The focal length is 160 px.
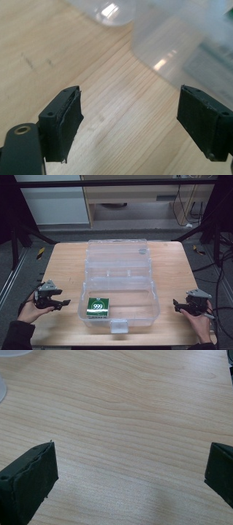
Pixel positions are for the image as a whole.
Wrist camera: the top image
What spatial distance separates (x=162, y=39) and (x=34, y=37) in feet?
0.569

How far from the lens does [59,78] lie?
7.64 inches

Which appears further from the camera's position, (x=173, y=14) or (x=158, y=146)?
(x=158, y=146)

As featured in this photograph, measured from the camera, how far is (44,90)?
0.187 metres

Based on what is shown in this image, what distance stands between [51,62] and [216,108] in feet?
0.618

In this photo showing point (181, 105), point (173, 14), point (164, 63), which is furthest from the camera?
point (164, 63)

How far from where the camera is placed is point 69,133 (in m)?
0.081

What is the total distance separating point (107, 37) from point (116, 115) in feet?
0.367

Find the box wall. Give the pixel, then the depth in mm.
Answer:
[210, 62], 132 mm

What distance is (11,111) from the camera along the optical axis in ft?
0.574

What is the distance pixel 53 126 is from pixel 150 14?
0.127 meters

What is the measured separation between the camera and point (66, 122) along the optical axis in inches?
3.02

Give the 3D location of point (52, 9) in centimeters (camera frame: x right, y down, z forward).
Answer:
(-9.9, -12.0, 24.2)

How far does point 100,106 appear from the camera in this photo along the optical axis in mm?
181

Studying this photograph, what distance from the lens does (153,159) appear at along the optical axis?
159mm

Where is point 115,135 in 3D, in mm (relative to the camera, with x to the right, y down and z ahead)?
(-1, 51, 168)

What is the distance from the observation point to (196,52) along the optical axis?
0.441ft

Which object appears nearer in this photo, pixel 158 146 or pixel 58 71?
pixel 158 146
